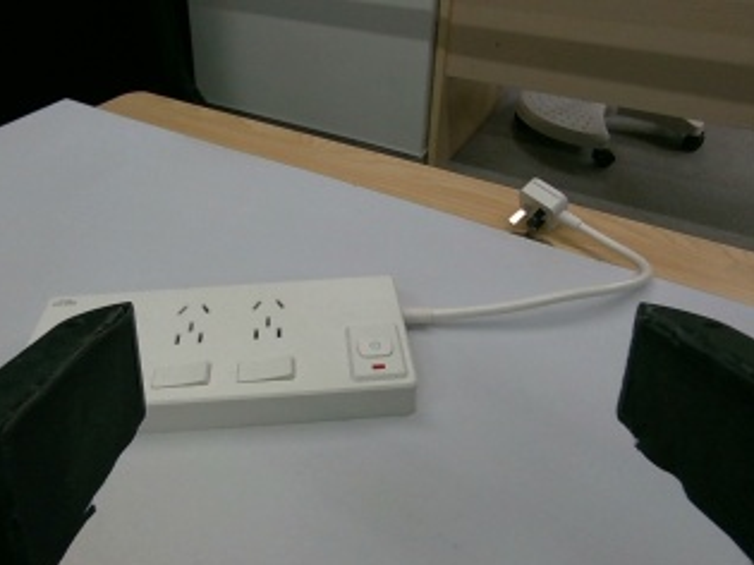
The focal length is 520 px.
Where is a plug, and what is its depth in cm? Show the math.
Position in the image: (542, 199)
Edge pixels: (521, 200), (559, 219)
Size in the image = √((559 - 521)² + (219 - 200)²) = 42 px
True size ≈ 3.4 cm
Distance = focal length · true size / size in the image = 520 · 3.4 / 42 = 42.1 cm
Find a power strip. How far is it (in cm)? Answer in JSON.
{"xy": [264, 353], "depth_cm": 27.9}
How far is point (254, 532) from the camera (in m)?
0.23
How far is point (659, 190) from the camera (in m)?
1.53
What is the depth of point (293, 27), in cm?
158.7
